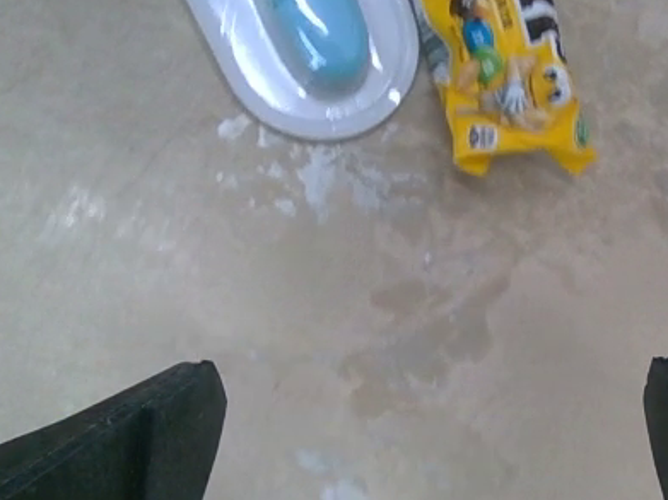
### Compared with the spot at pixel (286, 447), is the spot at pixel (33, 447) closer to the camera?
Yes

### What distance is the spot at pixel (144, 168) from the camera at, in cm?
26 cm

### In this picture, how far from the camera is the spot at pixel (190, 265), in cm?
26 cm

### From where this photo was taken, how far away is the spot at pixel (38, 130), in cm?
26 cm

